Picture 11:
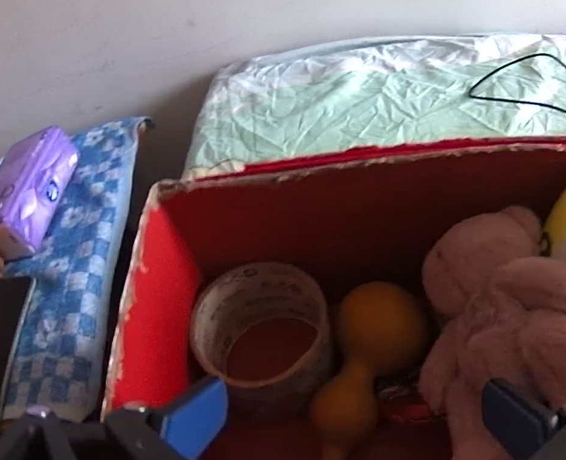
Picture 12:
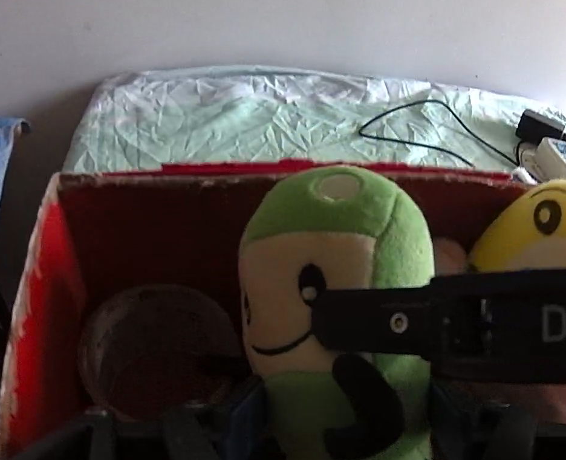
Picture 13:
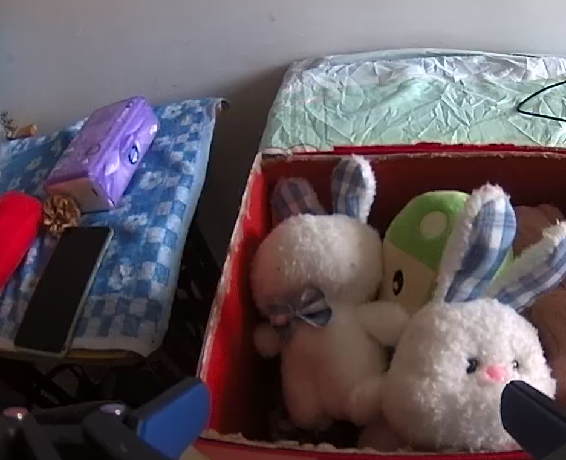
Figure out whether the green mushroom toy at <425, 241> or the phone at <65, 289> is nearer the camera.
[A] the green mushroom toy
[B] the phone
A
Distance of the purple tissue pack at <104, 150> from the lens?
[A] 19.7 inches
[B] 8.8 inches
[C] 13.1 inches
A
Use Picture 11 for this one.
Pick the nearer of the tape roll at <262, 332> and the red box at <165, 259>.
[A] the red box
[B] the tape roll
A
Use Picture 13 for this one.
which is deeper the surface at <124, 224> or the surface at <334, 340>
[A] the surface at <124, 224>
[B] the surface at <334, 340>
A
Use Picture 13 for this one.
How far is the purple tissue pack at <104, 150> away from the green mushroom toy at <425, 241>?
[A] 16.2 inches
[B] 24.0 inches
A
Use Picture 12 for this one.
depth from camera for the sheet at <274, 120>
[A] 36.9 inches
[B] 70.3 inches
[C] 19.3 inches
C
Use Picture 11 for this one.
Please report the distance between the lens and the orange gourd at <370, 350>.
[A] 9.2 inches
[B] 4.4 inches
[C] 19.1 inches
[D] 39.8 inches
A
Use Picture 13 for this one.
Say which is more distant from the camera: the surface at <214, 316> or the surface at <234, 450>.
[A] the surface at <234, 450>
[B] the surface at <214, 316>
B
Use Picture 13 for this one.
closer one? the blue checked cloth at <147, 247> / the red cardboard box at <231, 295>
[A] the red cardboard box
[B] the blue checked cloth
A
